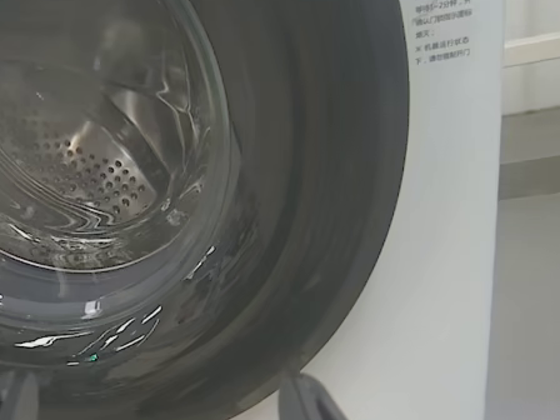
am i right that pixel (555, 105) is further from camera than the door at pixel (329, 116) yes
